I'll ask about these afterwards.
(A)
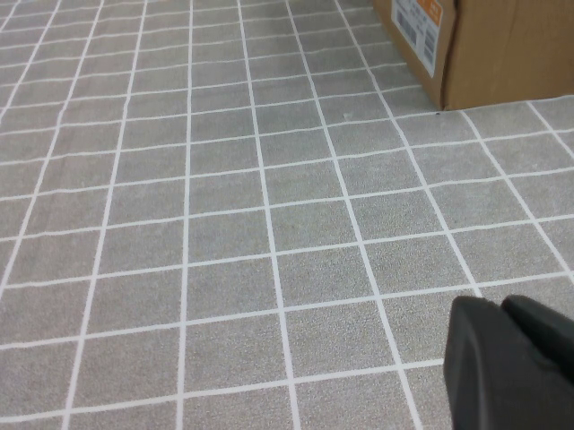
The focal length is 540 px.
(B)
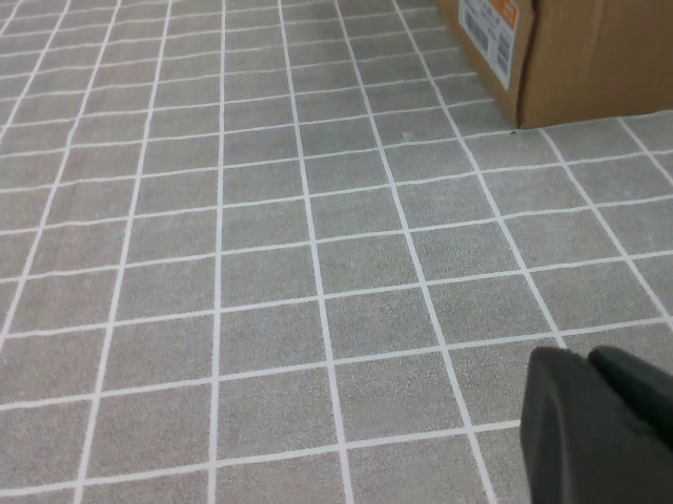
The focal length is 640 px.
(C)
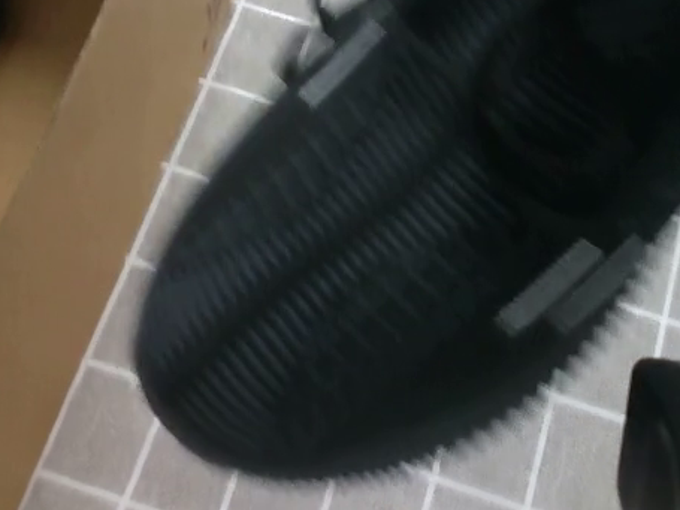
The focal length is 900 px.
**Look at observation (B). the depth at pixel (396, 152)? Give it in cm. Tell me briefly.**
Depth: 37.9 centimetres.

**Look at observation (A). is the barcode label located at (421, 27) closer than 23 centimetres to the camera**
no

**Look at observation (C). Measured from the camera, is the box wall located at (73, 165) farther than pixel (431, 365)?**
yes

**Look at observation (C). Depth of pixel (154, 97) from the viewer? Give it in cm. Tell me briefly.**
It's about 38.5 centimetres away.

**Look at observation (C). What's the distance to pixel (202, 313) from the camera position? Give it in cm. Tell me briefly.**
Maybe 19.0 centimetres.

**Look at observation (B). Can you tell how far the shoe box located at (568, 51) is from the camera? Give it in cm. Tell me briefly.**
Estimated at 35.0 centimetres.

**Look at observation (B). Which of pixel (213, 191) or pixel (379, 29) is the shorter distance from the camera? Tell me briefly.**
Closer: pixel (213, 191)

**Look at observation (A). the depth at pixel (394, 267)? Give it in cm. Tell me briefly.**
Maybe 28.2 centimetres.

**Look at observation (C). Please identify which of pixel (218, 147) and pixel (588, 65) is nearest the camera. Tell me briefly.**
Should be pixel (588, 65).

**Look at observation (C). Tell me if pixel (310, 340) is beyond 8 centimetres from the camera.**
yes

